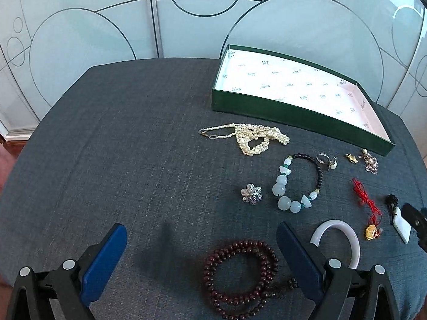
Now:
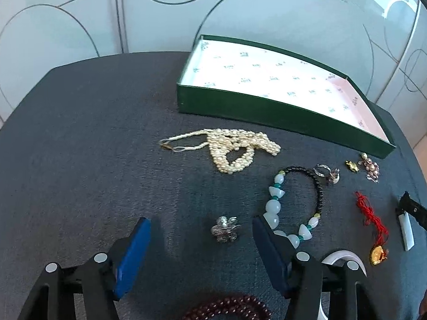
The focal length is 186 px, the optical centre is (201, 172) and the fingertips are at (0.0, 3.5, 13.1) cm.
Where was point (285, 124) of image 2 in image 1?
[296, 123]
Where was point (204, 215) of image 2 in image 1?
[232, 183]
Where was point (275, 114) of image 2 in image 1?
[288, 114]
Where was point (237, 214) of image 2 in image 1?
[255, 184]
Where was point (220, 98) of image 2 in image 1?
[245, 101]
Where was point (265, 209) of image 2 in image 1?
[275, 181]
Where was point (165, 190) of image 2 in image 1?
[203, 165]
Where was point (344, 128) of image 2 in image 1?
[347, 127]
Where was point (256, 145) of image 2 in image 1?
[271, 136]
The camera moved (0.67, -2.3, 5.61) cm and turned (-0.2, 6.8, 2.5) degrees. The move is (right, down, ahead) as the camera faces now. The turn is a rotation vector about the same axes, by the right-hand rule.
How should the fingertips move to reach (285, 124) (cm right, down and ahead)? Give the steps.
Match in image 1: (296, 123)
Lens distortion: too large to triangulate
Depth by eye ≈ 18.6 cm
Right of the camera ≈ 9.3 cm
Down from the camera ≈ -5.3 cm
From the fingertips = (right, down, depth) - fingertips = (9.3, -5.3, 18.6) - (0.0, 3.5, 13.1) = (9.3, -8.8, 5.5) cm
Between the fingers? no
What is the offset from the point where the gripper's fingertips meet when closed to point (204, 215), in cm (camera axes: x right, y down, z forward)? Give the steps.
Match in image 1: (232, 183)
Lens distortion: small
Without the rotation = (232, 183) rotated by (0.2, -6.8, -2.5) degrees = (210, 181)
Shift in y = 181 - 215 = -34 px
Pixels from centre = 181 - 172 = 9 px
Depth = (focal length * move down - pixels from centre * move ahead) / shift = (186 * (-2.3) - 9 * 5.61) / (-34) = (-427.8 - 50.49) / (-34) = -478.29 / (-34) = 14.1 cm
Right of the camera = (x - centre x) * depth / focal length = (204 - 201) * 14.1 / 186 = 0.2 cm
Down from the camera = (y - centre y) * depth / focal length = (215 - 172) * 14.1 / 186 = 3.3 cm
From the fingertips = (right, down, depth) - fingertips = (0.2, 3.3, 14.1) - (0.0, 3.5, 13.1) = (0.2, -0.2, 1.0) cm
Between the fingers? maybe
